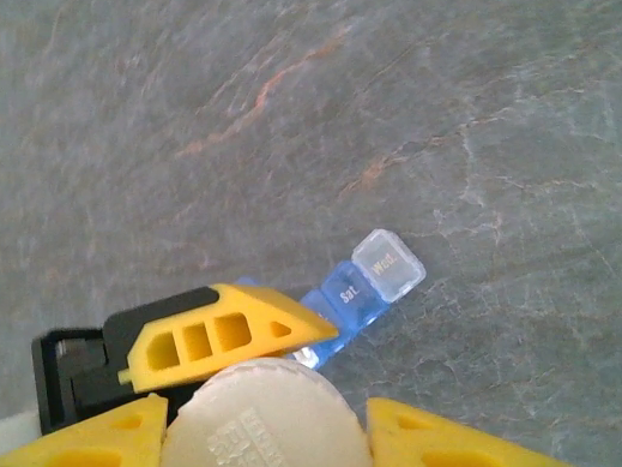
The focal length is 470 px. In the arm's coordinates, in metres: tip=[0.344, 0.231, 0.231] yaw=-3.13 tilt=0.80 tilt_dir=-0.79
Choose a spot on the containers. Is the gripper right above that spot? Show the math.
Containers: at (357, 289)
Where the gripper would land: (274, 423)
Error right in the image ≈ -0.071 m (measured in the arm's xy plane; from this camera angle, the point appears right of the landing spot)
Error up in the image ≈ 0.025 m
Image right, in the arm's axes = (cos(yaw), sin(yaw)) = (cos(-3.13), sin(-3.13)) = (-1.000, -0.012)
Image up, in the arm's axes = (-sin(yaw), cos(yaw)) = (0.012, -1.000)
Move = error right × image right + error up × image up = -0.071 × (-1.000, -0.012) + 0.025 × (0.012, -1.000) = (0.071, -0.024) m
Target = tip + move = (0.344, 0.231) + (0.071, -0.024) = (0.415, 0.207) m
Length of the move = √(0.071² + (-0.024)²) = 0.075 m
Lined up (within 0.02 m)? 0.075 ≥ 0.02, so no
